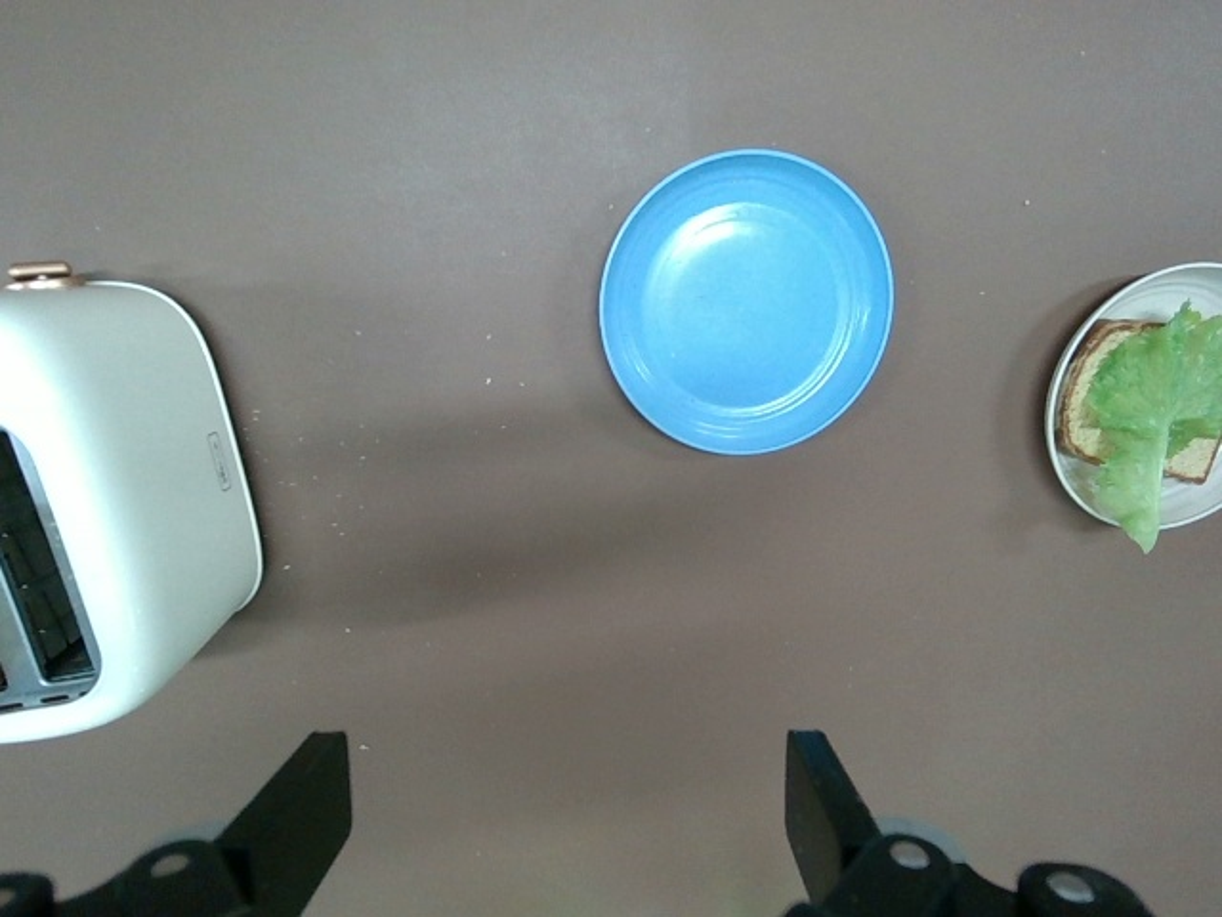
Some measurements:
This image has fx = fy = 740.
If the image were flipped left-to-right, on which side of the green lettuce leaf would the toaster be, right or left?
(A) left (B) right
(B) right
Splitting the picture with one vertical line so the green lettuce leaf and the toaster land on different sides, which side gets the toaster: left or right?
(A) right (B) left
(B) left
